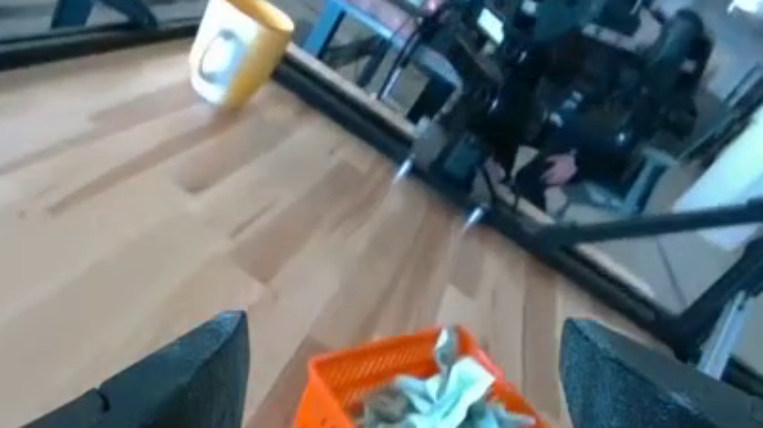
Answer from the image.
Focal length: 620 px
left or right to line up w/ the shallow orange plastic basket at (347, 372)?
Left.

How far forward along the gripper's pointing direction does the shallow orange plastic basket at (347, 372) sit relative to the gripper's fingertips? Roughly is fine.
About 9 inches.

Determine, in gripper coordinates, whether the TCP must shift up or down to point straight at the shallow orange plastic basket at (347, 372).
Down.

